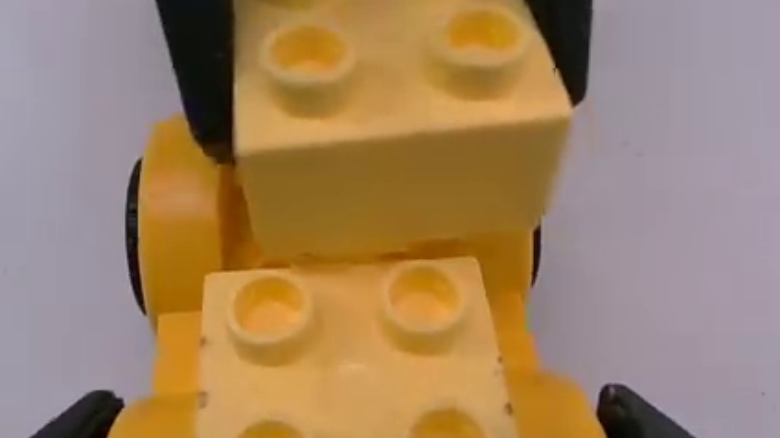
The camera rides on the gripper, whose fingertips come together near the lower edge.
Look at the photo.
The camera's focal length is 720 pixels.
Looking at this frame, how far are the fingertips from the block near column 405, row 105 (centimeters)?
4.7 centimeters
